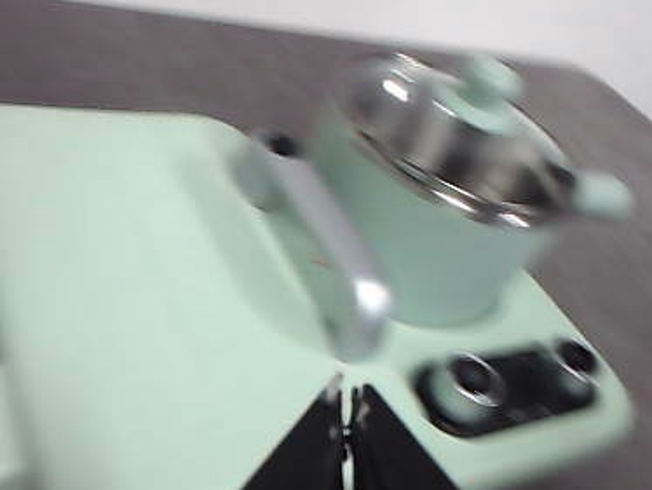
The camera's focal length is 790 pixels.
Camera-to-point at (152, 354) range, in inches? Round it. Answer in JSON.
Answer: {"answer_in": 13}
What is the distance between the camera and the point at (262, 319), in inches? Round it. Answer in JSON.
Answer: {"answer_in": 14}
need distance the point at (567, 128) to the point at (262, 319)
Report lengths in inches. Round it. Answer in JSON.
Answer: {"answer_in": 26}
Is the point at (511, 2) less than 90 in out from the lens? Answer in JSON.
Answer: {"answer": true}
Where along the depth axis is the point at (567, 128), counting from the camera, in inches? Round it. Answer in JSON.
Answer: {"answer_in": 37}
